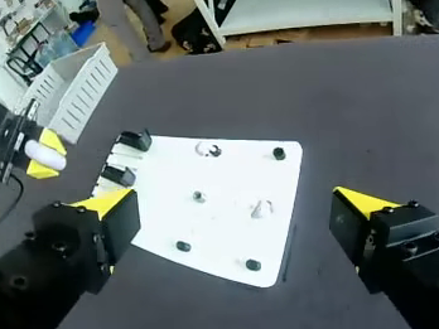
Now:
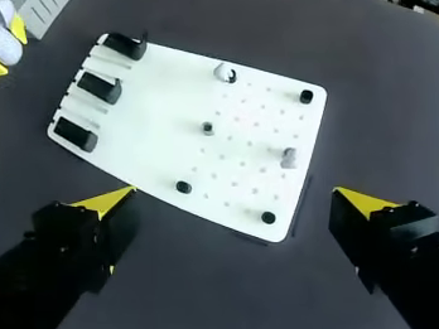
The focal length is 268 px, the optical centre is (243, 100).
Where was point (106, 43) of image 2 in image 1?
[121, 141]
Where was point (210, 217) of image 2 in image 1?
[206, 270]
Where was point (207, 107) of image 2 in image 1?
[198, 179]
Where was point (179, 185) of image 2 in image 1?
[179, 245]
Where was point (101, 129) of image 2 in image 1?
hidden
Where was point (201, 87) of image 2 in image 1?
[192, 163]
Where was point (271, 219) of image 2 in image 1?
[257, 267]
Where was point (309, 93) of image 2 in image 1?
[281, 150]
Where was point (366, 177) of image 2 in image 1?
hidden
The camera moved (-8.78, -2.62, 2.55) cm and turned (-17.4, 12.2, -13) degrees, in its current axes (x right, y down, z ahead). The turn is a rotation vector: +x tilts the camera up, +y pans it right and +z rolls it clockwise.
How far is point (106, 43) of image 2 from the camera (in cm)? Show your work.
Match in image 1: (121, 141)
Lens distortion: too large to triangulate
Depth ≈ 29.4 cm
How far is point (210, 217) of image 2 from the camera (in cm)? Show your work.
Match in image 1: (206, 270)
Lens distortion: too large to triangulate
Depth ≈ 22.3 cm
